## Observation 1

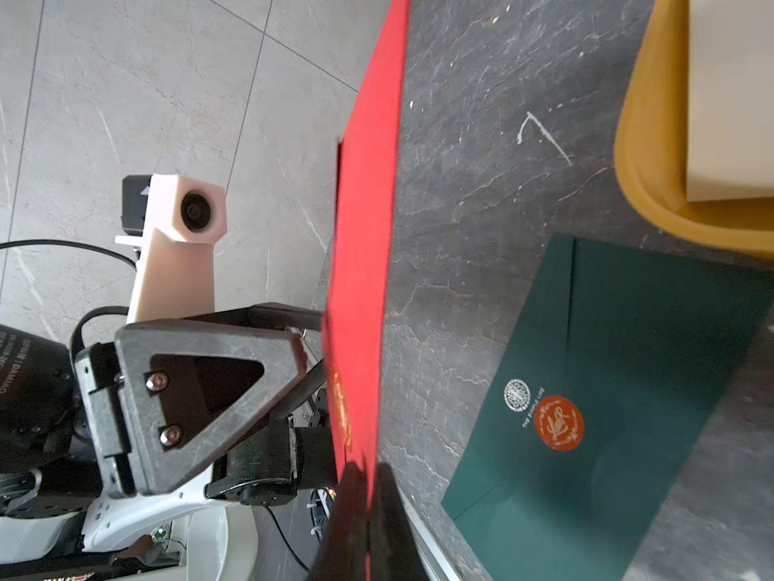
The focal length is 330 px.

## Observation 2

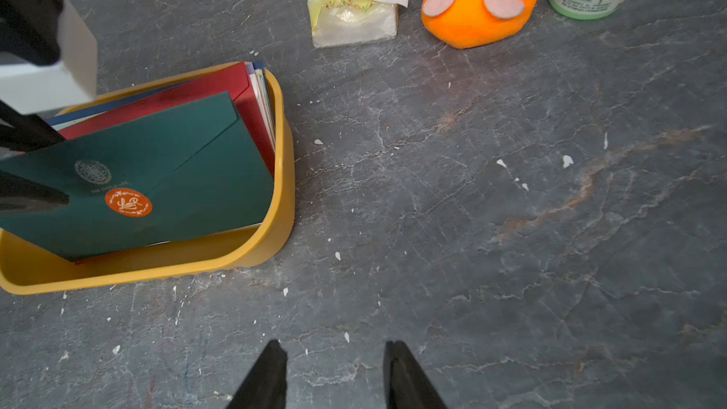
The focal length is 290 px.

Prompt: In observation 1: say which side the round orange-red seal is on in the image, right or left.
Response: Right.

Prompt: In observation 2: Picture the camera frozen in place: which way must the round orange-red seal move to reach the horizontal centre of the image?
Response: Right.

